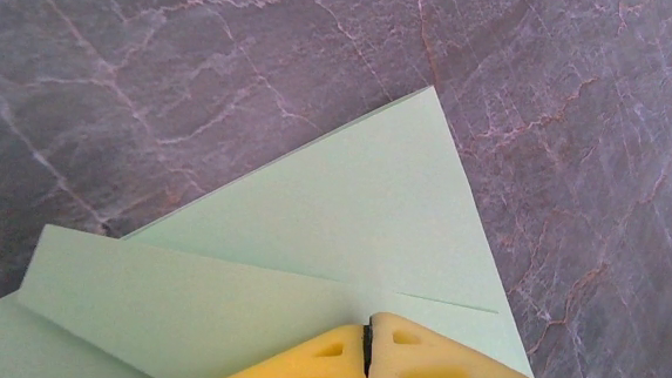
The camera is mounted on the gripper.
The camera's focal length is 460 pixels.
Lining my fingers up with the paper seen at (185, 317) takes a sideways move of 3.0 centimetres left.
